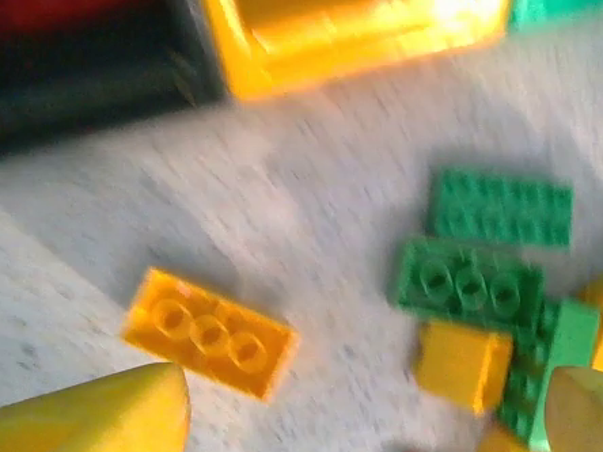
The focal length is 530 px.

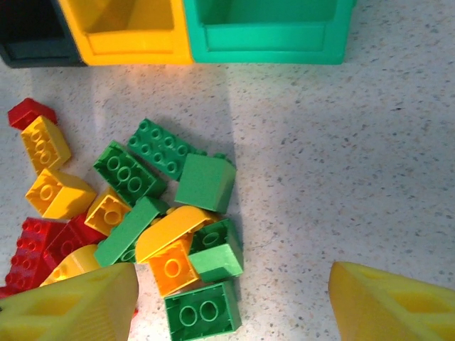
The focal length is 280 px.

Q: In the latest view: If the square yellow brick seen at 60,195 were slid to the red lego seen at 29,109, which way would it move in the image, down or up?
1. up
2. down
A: 1
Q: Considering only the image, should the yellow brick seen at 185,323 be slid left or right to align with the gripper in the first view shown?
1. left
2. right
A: 2
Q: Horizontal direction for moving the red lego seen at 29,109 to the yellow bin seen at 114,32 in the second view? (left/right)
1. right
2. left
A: 1
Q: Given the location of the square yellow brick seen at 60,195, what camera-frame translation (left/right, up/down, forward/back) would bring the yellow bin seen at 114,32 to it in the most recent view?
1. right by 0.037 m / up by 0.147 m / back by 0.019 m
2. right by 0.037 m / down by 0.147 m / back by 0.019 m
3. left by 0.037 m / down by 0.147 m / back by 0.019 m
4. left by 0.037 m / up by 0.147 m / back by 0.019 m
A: 3
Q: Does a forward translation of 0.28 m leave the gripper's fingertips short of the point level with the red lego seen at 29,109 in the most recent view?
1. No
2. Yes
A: 1
